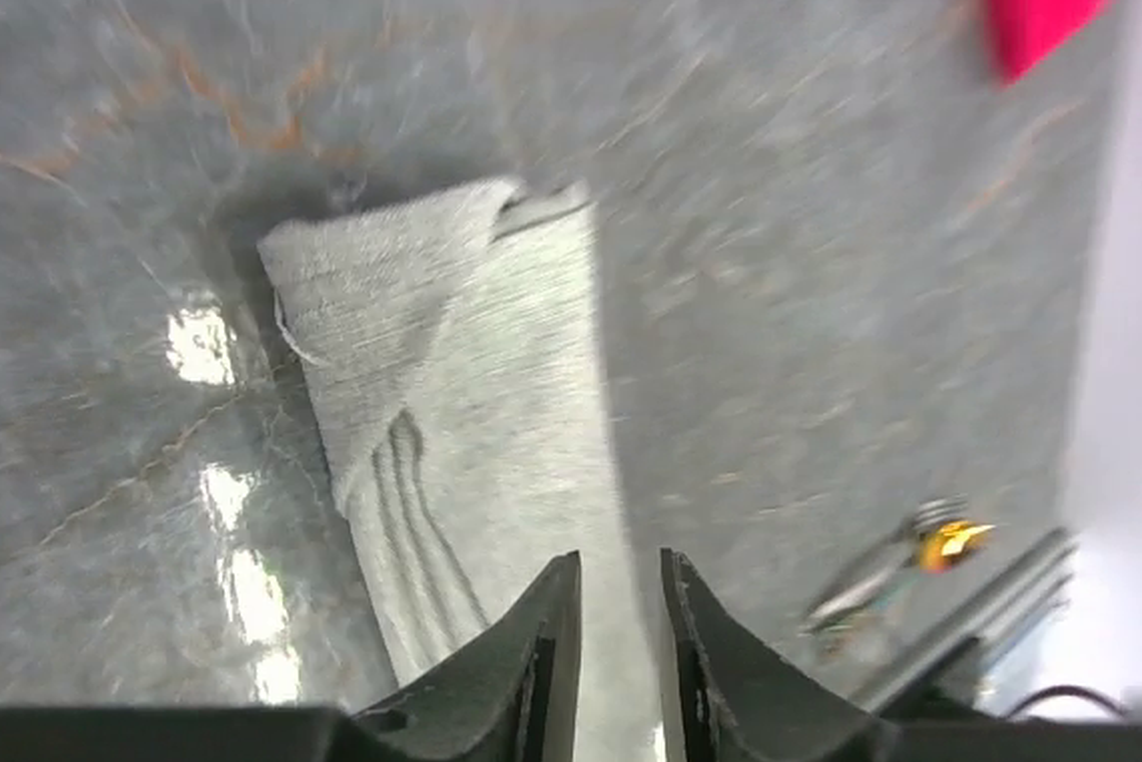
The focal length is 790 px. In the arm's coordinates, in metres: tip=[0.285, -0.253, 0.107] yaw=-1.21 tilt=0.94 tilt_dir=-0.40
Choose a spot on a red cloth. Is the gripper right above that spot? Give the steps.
Red cloth: at (1030, 19)
Where the gripper would land: (394, 483)
Gap right in the picture: about 0.366 m
Gap up in the picture: about 0.183 m
Picture right, in the arm's axes = (cos(yaw), sin(yaw)) = (cos(-1.21), sin(-1.21)) = (0.353, -0.936)
Picture up, in the arm's axes = (-sin(yaw), cos(yaw)) = (0.936, 0.353)
Move = gap right * picture right + gap up * picture up = 0.366 * (0.353, -0.936) + 0.183 * (0.936, 0.353) = (0.300, -0.278) m
Target = tip + move = (0.285, -0.253) + (0.300, -0.278) = (0.585, -0.531) m
Length of the move = sqrt(0.300^2 + (-0.278)^2) = 0.409 m
Lined up (within 0.02 m)? 0.409 >= 0.02, so no
